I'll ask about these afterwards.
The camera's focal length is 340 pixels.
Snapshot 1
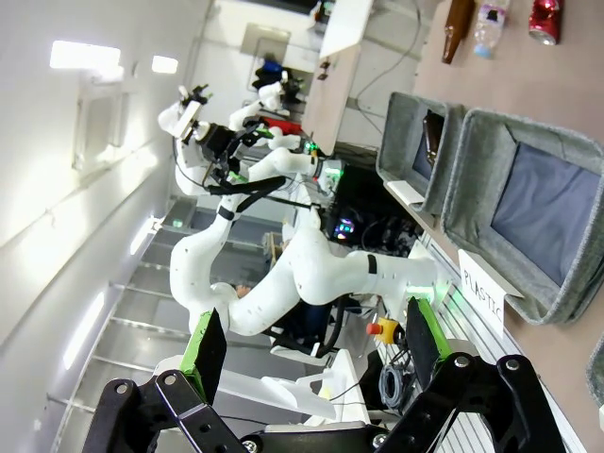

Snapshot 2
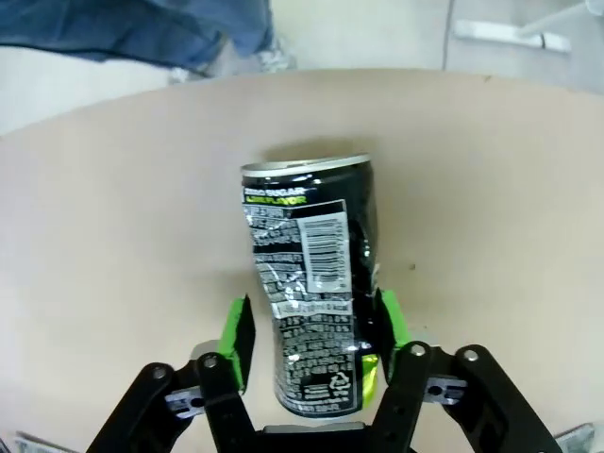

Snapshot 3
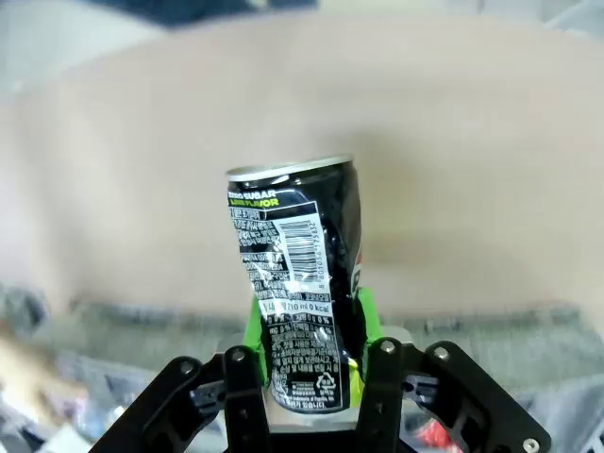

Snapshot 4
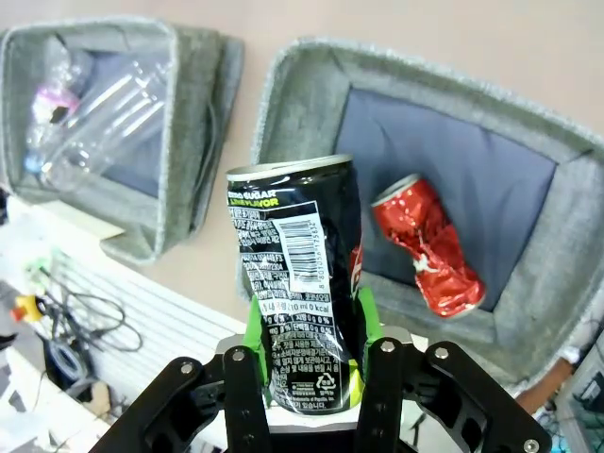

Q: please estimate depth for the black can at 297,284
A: 0.13 metres
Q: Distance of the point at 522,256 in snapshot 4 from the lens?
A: 0.28 metres
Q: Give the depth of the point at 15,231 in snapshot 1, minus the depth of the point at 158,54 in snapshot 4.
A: 1.44 metres
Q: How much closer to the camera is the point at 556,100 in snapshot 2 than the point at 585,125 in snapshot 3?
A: 0.08 metres
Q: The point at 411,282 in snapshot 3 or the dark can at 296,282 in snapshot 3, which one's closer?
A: The dark can at 296,282 in snapshot 3
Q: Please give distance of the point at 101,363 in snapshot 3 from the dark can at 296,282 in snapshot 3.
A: 0.28 metres
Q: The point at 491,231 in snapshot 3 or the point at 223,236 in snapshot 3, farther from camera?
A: The point at 223,236 in snapshot 3
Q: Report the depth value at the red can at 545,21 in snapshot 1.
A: 0.37 metres
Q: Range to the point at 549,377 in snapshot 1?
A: 0.35 metres
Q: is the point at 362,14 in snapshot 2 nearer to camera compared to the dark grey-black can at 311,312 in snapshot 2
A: No
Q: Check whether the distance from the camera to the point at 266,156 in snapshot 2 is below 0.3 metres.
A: Yes
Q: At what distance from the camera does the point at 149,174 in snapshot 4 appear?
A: 0.36 metres
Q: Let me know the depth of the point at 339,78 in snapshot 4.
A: 0.27 metres
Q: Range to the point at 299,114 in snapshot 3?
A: 0.27 metres
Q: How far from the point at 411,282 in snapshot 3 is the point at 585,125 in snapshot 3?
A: 0.22 metres
